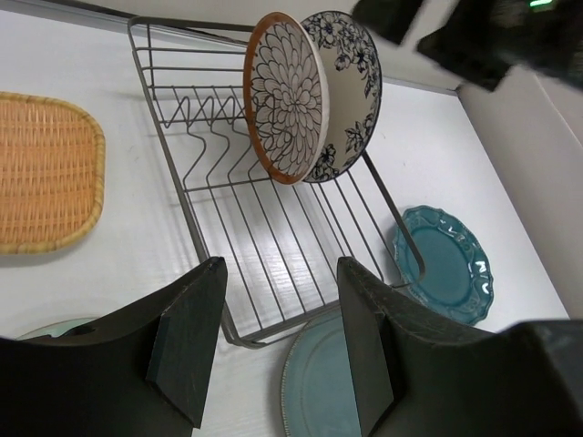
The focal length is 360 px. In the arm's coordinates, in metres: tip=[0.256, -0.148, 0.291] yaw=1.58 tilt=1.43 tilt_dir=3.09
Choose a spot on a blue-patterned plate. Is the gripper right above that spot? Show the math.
Blue-patterned plate: at (347, 47)
Where the gripper would land: (185, 363)
Offset right in the picture ~ 0.116 m
Offset up in the picture ~ 0.341 m
Picture right, in the arm's axes = (cos(yaw), sin(yaw)) = (cos(1.58), sin(1.58)) = (-0.009, 1.000)
Picture up, in the arm's axes = (-sin(yaw), cos(yaw)) = (-1.000, -0.009)
Move = offset right * picture right + offset up * picture up = 0.116 * (-0.009, 1.000) + 0.341 * (-1.000, -0.009) = (-0.342, 0.113) m
Target = tip + move = (0.256, -0.148) + (-0.342, 0.113) = (-0.086, -0.035) m
Distance to move = sqrt((-0.342)**2 + 0.113**2) = 0.360 m
Lined up (within 0.02 m)? 0.360 >= 0.02, so no
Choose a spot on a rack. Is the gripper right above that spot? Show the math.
Rack: at (280, 236)
Where the gripper would land: (185, 363)
Offset right in the picture ~ 0.102 m
Offset up in the picture ~ 0.170 m
Picture right, in the arm's axes = (cos(yaw), sin(yaw)) = (cos(1.58), sin(1.58)) = (-0.009, 1.000)
Picture up, in the arm's axes = (-sin(yaw), cos(yaw)) = (-1.000, -0.009)
Move = offset right * picture right + offset up * picture up = 0.102 * (-0.009, 1.000) + 0.170 * (-1.000, -0.009) = (-0.171, 0.100) m
Target = tip + move = (0.256, -0.148) + (-0.171, 0.100) = (0.085, -0.048) m
Distance to move = sqrt((-0.171)**2 + 0.100**2) = 0.198 m
Lined up (within 0.02 m)? 0.198 >= 0.02, so no
